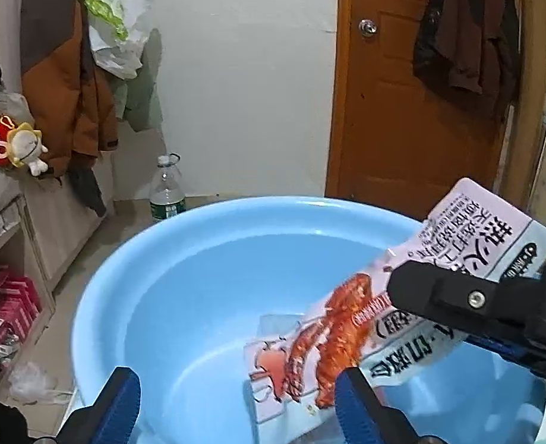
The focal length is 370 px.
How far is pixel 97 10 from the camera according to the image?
0.79 meters

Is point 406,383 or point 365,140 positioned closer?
point 406,383

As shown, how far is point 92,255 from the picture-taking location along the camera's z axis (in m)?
1.36

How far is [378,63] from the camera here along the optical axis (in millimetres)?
1422

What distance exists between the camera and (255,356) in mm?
184

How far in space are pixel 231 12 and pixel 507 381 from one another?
1524 millimetres

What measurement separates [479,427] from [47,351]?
3.666 feet

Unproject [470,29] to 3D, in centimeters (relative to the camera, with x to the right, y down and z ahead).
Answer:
(79.1, -79.1, 115.8)

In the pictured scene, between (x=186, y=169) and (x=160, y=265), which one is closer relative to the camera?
(x=160, y=265)

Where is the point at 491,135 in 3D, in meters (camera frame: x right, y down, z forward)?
(1.076, -0.461, 1.550)

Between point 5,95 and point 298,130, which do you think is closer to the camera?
point 5,95

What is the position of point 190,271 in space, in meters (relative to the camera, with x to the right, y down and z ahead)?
(-0.059, 0.035, 0.255)

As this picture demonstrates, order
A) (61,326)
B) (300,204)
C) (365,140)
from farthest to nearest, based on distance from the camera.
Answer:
(365,140) > (61,326) > (300,204)

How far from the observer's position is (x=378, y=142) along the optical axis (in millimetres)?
1585

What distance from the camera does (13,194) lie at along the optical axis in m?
0.79

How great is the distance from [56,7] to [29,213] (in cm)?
59.1

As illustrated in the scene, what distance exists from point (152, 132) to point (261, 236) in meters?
1.41

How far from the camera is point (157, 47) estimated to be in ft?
4.47

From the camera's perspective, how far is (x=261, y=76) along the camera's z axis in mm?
1454

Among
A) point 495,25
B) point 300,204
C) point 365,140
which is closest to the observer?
point 300,204

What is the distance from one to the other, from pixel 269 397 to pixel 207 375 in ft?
0.28

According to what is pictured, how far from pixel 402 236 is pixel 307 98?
134.2 cm

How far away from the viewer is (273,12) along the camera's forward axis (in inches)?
52.17
